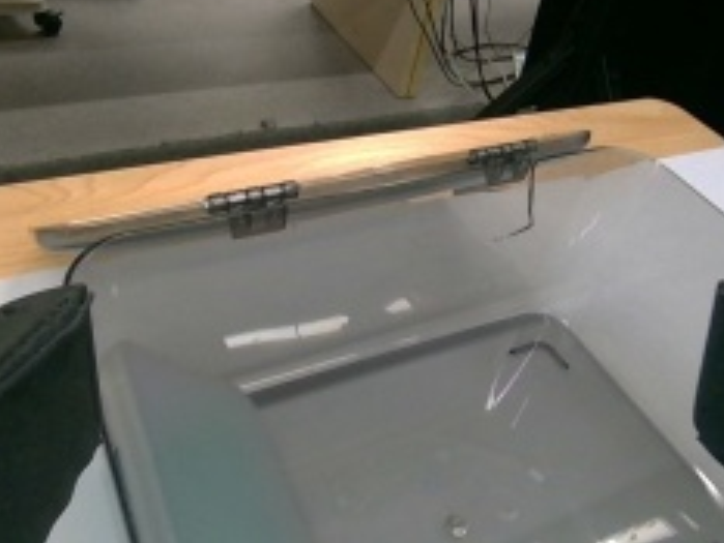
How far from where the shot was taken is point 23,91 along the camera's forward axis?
1.451 m

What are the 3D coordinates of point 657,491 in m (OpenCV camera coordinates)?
(0.119, 0.090, 0.279)

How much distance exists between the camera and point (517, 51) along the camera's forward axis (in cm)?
181.9

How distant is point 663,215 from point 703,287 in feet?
0.105

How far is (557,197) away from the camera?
286 mm

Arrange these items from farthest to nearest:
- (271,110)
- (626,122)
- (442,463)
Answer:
(271,110) > (626,122) > (442,463)

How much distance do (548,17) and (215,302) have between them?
1.389 meters

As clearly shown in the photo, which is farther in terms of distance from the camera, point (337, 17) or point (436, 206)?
point (337, 17)

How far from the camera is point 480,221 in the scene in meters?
0.275

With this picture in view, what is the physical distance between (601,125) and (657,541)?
35.6 cm

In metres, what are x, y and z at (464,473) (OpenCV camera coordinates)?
(0.040, 0.080, 0.268)

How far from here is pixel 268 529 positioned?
0.236m

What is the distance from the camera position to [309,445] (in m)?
0.264

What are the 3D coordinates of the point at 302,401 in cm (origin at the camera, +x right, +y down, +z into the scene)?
(-2.5, 5.4, 27.9)

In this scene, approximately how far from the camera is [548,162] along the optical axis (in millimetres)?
269

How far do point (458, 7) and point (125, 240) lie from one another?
64.41 inches

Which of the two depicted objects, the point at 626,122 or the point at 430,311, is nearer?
the point at 430,311

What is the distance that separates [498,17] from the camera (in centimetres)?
174.2

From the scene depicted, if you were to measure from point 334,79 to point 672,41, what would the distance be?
2.536 ft

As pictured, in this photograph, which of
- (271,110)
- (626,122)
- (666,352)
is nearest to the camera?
(666,352)

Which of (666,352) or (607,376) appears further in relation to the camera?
(607,376)

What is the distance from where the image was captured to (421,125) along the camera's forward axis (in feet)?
5.338
